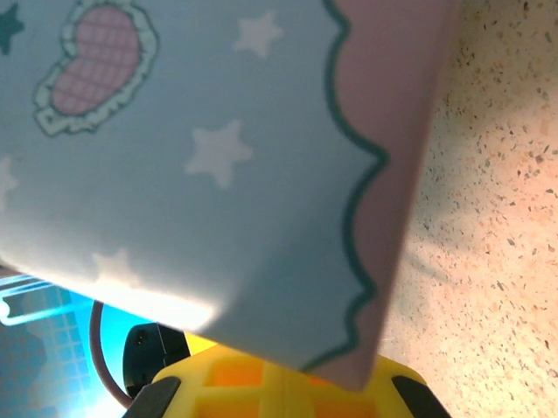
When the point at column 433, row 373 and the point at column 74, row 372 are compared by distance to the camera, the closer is the point at column 433, row 373.
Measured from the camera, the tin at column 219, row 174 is 49mm away.
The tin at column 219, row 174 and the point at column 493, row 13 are 134mm apart.
